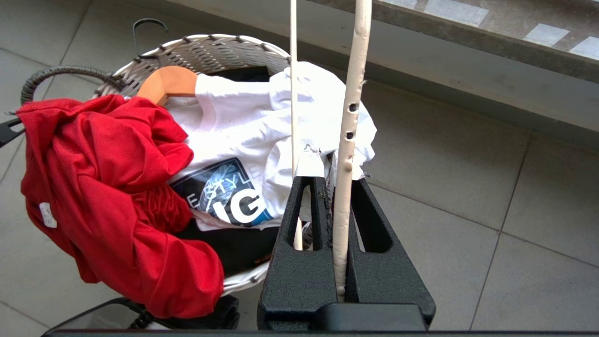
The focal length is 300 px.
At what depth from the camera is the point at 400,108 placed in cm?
70.4

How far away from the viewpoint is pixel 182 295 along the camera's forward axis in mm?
344

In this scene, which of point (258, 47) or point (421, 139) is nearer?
point (258, 47)

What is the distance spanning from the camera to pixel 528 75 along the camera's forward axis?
0.507 m

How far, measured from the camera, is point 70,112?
346mm

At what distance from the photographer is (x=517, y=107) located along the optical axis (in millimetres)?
602

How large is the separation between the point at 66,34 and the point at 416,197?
1.031 metres

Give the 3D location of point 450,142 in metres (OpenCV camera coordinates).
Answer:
(0.332, -0.061, 0.678)

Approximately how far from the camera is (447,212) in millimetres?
661

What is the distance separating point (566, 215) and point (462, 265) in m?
0.237

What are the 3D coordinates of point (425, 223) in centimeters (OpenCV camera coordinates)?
(26.8, 11.7, 66.3)

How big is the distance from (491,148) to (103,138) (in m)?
0.716

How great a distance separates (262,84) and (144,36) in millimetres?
626

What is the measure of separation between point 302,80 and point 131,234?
252 millimetres

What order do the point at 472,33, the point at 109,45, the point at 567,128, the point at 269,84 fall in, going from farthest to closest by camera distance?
the point at 109,45, the point at 567,128, the point at 472,33, the point at 269,84

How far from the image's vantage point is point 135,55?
0.810m

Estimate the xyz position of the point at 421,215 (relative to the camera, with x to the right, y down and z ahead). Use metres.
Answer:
(0.262, 0.098, 0.667)

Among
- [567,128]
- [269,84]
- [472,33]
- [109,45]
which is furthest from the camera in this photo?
[109,45]

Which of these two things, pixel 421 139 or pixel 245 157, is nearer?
pixel 245 157

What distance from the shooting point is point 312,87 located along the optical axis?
0.358 metres

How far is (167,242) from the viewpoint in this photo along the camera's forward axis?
0.335m

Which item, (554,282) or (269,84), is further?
(554,282)

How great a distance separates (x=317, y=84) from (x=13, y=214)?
2.973ft
